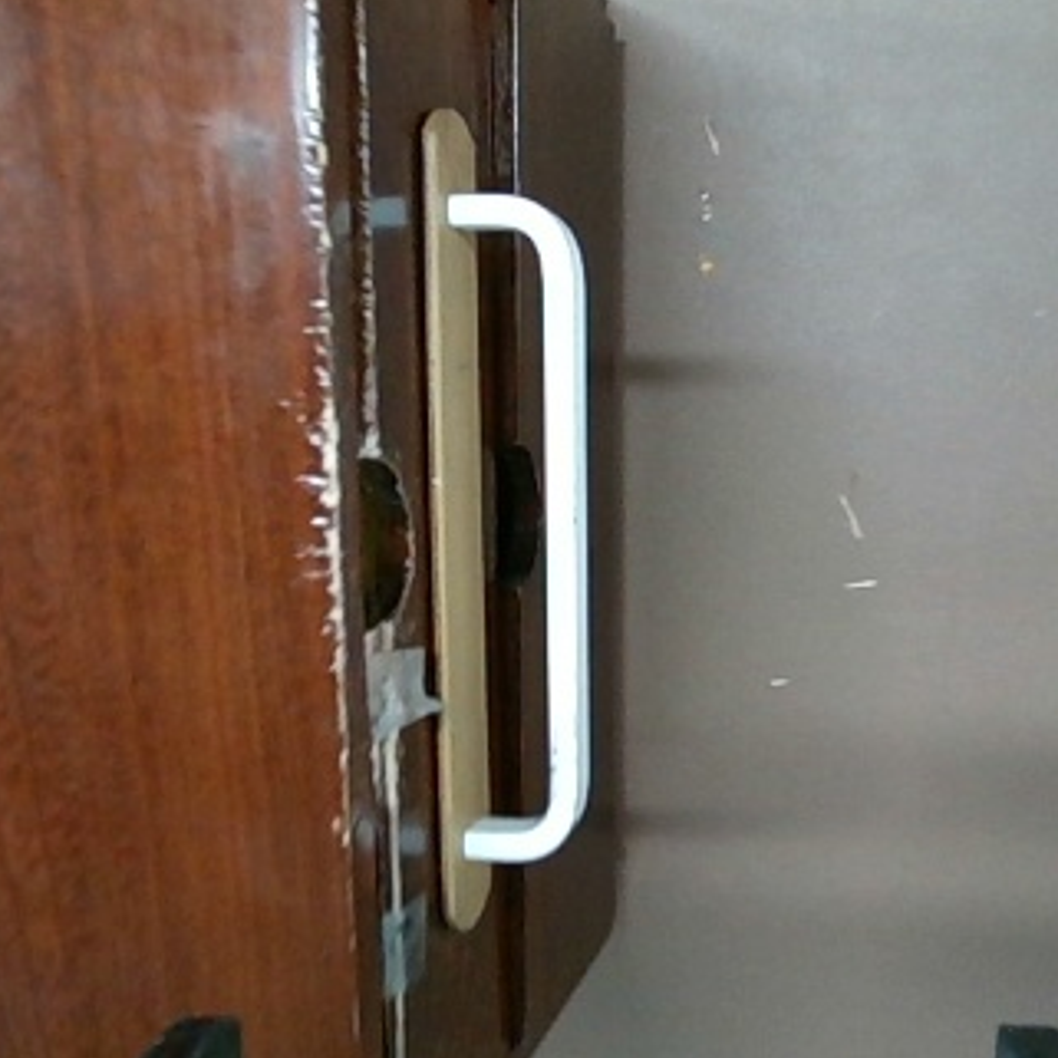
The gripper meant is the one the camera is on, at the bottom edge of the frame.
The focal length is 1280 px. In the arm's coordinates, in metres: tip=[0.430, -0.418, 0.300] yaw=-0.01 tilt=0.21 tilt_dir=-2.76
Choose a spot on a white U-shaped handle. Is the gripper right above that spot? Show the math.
White U-shaped handle: at (575, 535)
Where the gripper would land: (839, 600)
Gap right in the picture ≈ -0.049 m
Gap up in the picture ≈ 0.046 m
Picture right, in the arm's axes = (cos(yaw), sin(yaw)) = (cos(-0.01), sin(-0.01)) = (1.000, -0.010)
Picture up, in the arm's axes = (-sin(yaw), cos(yaw)) = (0.010, 1.000)
Move = gap right * picture right + gap up * picture up = -0.049 * (1.000, -0.010) + 0.046 * (0.010, 1.000) = (-0.049, 0.046) m
Target = tip + move = (0.430, -0.418) + (-0.049, 0.046) = (0.381, -0.372) m
Length of the move = sqrt((-0.049)^2 + 0.046^2) = 0.067 m
Lined up (within 0.02 m)? 0.067 >= 0.02, so no
